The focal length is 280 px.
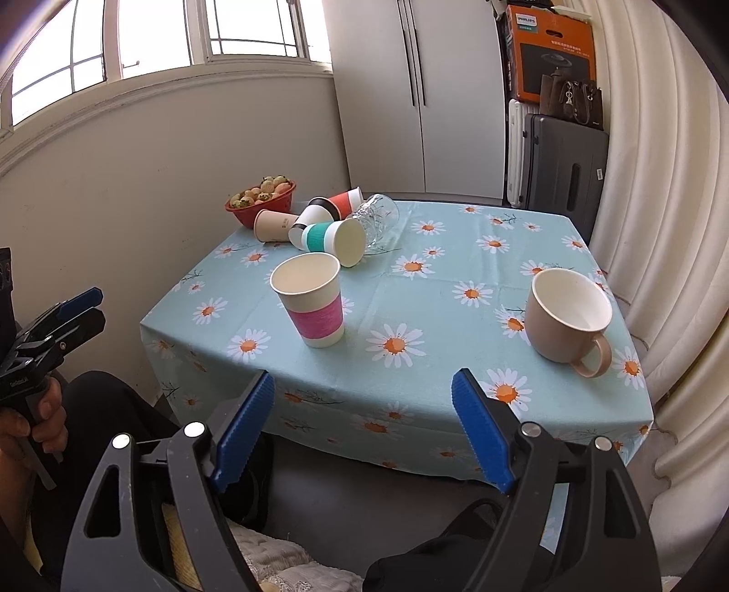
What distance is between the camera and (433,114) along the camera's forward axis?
1313 mm

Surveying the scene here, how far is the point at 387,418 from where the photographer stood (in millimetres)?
274

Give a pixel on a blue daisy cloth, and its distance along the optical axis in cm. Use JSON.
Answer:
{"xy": [433, 296], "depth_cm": 36.6}

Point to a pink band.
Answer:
(317, 322)

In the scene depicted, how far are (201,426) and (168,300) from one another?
0.513 meters

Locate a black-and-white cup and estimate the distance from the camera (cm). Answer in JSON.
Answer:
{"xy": [306, 223], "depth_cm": 47.8}

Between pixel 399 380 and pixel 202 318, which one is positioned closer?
pixel 399 380

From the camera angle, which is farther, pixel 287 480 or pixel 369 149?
pixel 369 149

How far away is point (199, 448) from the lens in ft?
0.212

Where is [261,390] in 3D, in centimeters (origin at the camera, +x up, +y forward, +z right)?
(-3.5, 10.2, -3.9)

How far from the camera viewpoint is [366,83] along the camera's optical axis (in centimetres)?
129.0

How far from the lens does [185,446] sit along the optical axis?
6.2 centimetres

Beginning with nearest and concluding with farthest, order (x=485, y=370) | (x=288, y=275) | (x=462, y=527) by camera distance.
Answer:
1. (x=485, y=370)
2. (x=288, y=275)
3. (x=462, y=527)

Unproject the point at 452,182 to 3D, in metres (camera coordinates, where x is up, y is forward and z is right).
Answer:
(0.745, 1.564, 0.564)

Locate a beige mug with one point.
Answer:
(567, 317)

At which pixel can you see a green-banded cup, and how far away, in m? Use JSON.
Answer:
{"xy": [335, 238], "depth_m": 0.403}

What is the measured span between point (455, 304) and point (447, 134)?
1.469 meters

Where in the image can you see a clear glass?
[378, 219]

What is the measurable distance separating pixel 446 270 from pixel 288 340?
0.810ft

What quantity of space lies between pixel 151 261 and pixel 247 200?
15.58 inches

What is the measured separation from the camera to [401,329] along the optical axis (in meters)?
0.330

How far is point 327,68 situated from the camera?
126.4 centimetres

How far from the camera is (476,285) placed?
371mm
